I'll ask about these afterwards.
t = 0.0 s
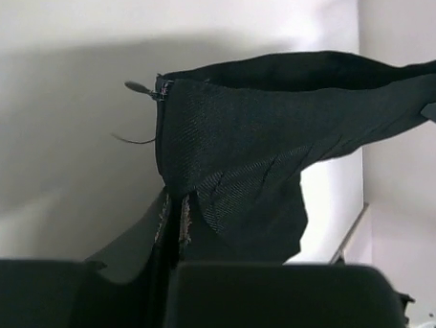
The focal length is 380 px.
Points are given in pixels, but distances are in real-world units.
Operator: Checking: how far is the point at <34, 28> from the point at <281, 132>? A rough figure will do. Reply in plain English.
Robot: A straight line from the point at <34, 28> to the point at <281, 132> would be 0.18 metres long.
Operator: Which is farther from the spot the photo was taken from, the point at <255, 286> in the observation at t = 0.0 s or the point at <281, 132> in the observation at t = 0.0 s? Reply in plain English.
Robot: When the point at <255, 286> in the observation at t = 0.0 s and the point at <281, 132> in the observation at t = 0.0 s are compared by camera distance, the farther is the point at <281, 132> in the observation at t = 0.0 s.
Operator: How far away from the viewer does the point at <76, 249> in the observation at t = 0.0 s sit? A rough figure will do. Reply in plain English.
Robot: Looking through the camera, the point at <76, 249> in the observation at t = 0.0 s is about 0.29 metres away.
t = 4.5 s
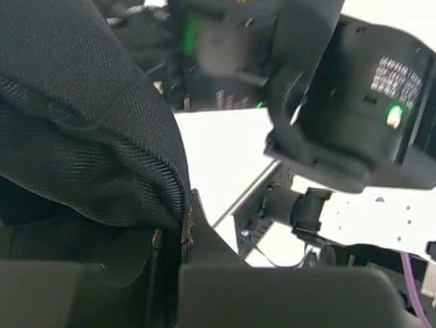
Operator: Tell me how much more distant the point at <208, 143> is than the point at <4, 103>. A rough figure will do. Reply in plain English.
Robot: Relative to the point at <4, 103>, the point at <208, 143> is further back by 0.41 metres.
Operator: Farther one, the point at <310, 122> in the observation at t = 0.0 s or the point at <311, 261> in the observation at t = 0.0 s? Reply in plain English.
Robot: Out of the point at <310, 122> in the observation at t = 0.0 s and the point at <311, 261> in the observation at t = 0.0 s, the one further from the camera is the point at <311, 261> in the observation at t = 0.0 s.
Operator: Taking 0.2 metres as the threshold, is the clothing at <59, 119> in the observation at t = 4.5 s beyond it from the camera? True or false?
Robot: False
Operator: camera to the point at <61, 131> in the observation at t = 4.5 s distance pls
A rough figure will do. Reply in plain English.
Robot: The estimated depth of the point at <61, 131> in the observation at t = 4.5 s from the camera is 0.09 metres.
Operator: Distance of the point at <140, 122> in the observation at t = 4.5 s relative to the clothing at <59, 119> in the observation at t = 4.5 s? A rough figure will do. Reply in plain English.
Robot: distance from the clothing at <59, 119> in the observation at t = 4.5 s to the point at <140, 122> in the observation at t = 4.5 s is roughly 0.02 metres
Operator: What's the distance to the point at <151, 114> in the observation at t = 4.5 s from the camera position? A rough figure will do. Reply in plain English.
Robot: The distance from the camera to the point at <151, 114> in the observation at t = 4.5 s is 0.10 metres.
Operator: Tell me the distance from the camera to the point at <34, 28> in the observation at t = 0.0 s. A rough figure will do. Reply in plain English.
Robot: From the look of it, the point at <34, 28> in the observation at t = 0.0 s is 0.24 metres from the camera.
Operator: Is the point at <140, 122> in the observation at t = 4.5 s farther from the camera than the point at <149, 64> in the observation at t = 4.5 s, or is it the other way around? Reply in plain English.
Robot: Of the point at <140, 122> in the observation at t = 4.5 s and the point at <149, 64> in the observation at t = 4.5 s, the one farther from the camera is the point at <149, 64> in the observation at t = 4.5 s.
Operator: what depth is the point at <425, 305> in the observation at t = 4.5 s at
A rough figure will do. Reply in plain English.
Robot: The point at <425, 305> in the observation at t = 4.5 s is at a depth of 0.98 metres.
